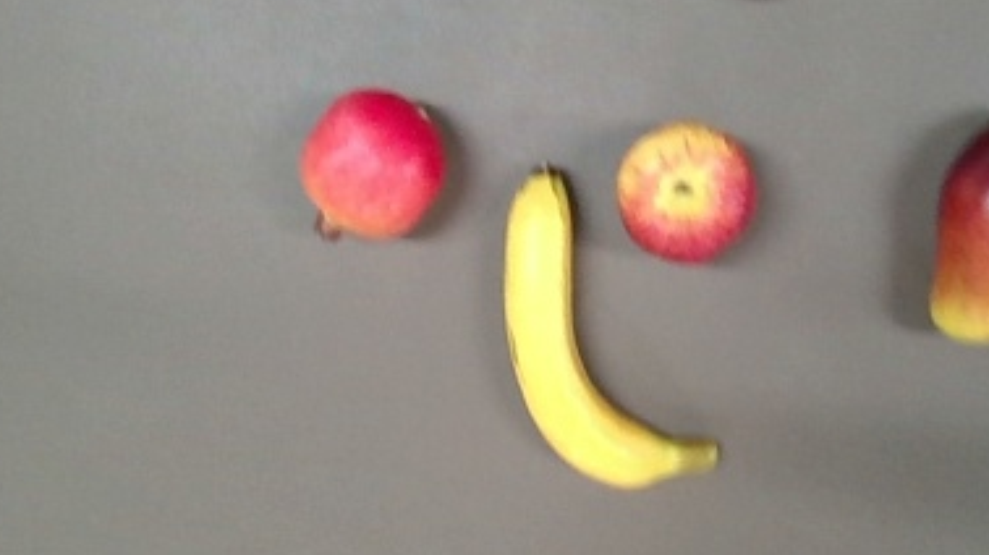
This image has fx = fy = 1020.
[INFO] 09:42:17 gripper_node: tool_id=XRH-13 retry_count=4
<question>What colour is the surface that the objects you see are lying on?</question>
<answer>Grey</answer>
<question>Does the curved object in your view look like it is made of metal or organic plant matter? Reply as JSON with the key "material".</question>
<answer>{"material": "organic plant matter"}</answer>
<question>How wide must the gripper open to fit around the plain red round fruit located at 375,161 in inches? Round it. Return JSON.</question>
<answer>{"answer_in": 3}</answer>
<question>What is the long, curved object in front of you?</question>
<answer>A banana</answer>
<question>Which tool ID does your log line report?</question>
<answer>XRH-13</answer>
